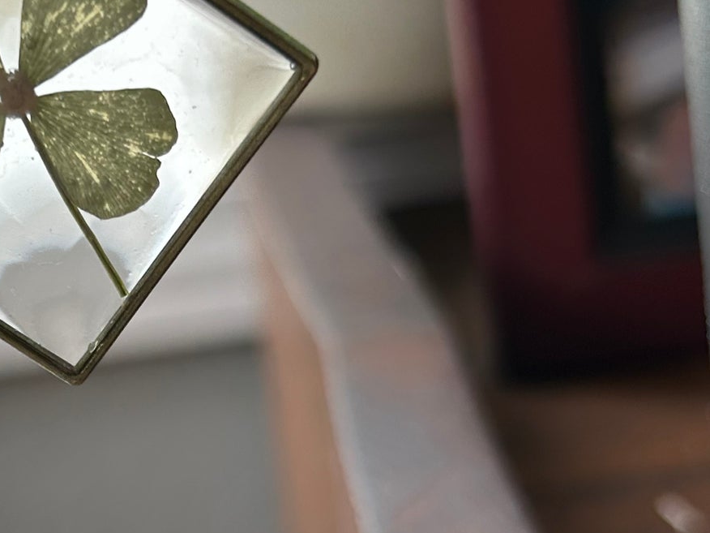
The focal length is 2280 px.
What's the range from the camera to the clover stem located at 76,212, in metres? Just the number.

0.150

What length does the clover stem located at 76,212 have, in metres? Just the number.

0.014

